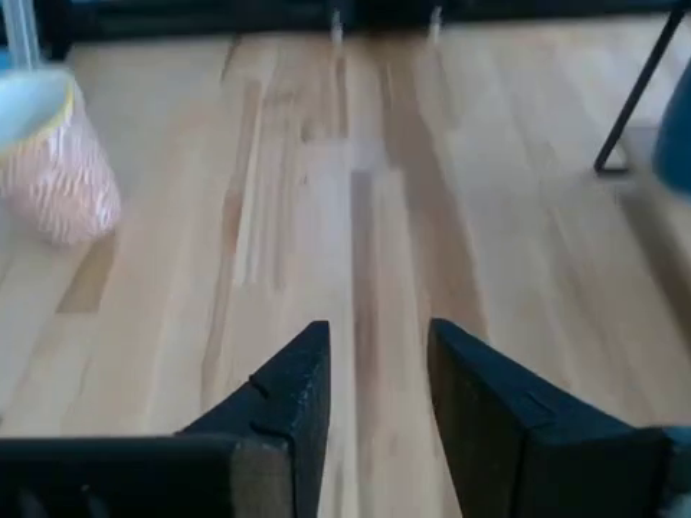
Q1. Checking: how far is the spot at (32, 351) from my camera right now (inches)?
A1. approximately 12.3 in

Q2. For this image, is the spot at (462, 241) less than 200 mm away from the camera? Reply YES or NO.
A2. NO

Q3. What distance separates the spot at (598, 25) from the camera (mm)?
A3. approximately 514 mm

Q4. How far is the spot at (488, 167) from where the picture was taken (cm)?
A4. approximately 39.6 cm

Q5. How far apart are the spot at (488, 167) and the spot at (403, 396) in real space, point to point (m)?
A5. approximately 0.212 m

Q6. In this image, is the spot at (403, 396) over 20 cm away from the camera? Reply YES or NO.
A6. YES

